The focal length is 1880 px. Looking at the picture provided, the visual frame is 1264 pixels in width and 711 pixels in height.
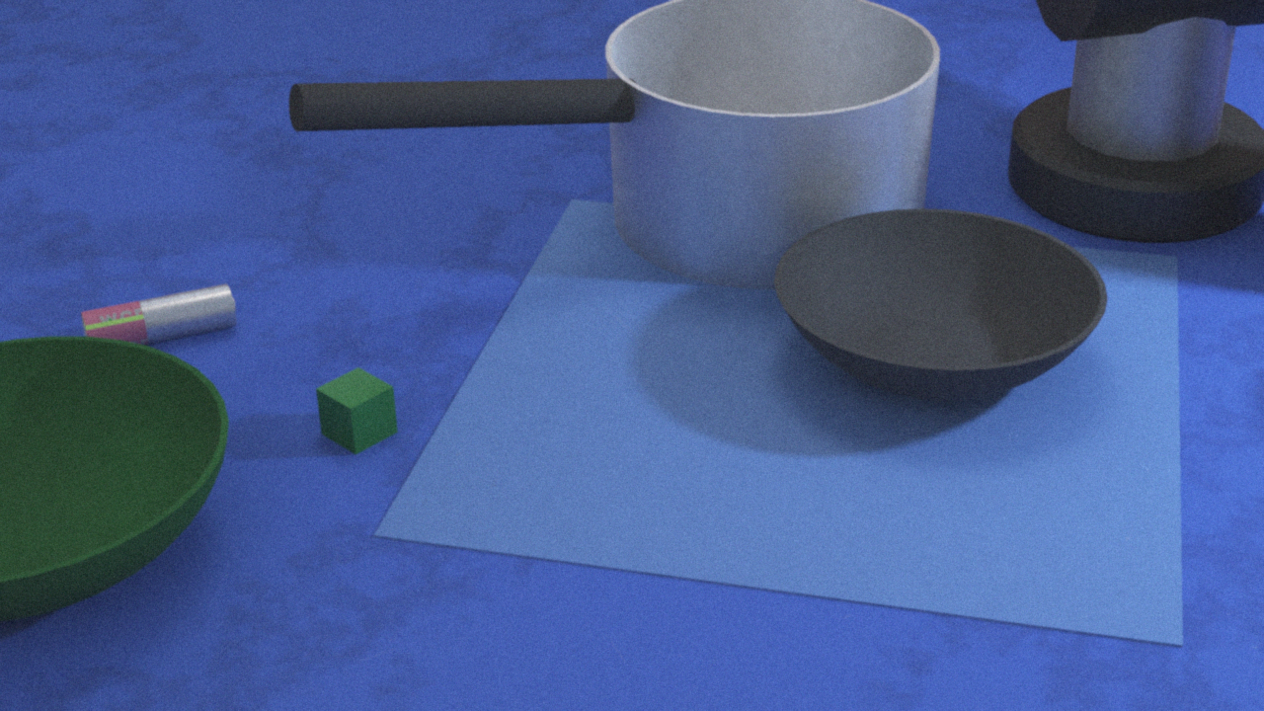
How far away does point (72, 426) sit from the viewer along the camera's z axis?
2.671 ft

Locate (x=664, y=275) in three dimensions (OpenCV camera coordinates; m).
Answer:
(0.016, -0.041, 0.953)

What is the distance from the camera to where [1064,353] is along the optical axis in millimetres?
812

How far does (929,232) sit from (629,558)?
0.867ft

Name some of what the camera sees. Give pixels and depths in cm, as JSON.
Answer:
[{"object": "pot", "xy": [705, 161], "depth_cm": 90.8}, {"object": "bowl", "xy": [939, 300], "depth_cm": 91.3}]

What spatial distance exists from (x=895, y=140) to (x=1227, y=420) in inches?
8.20

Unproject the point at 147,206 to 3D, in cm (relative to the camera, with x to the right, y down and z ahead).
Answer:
(-26.5, -8.1, 103.0)

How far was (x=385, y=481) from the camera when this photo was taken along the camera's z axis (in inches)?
31.64

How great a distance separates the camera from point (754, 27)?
103.9cm

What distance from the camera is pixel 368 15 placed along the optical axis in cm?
127.0

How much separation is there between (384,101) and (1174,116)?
1.330 ft

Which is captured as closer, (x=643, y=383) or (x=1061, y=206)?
(x=643, y=383)

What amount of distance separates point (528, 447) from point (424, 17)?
1.728 ft

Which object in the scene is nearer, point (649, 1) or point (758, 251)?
point (758, 251)

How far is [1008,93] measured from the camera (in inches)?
44.98

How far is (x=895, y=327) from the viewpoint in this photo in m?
0.897

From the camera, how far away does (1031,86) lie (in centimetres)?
115.1

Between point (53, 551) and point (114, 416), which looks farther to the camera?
point (114, 416)
